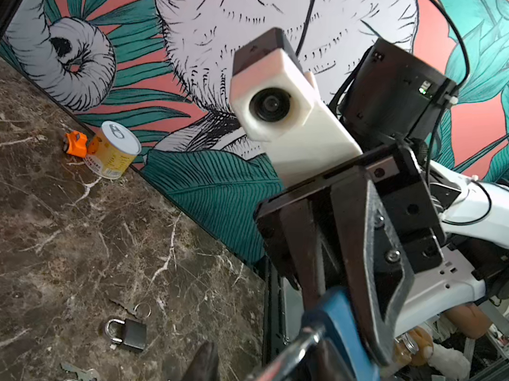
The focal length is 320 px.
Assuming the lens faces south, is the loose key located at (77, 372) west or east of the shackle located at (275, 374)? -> east
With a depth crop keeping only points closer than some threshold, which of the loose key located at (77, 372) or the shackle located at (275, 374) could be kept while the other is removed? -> the shackle
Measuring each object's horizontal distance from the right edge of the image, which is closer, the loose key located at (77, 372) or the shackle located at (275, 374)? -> the shackle
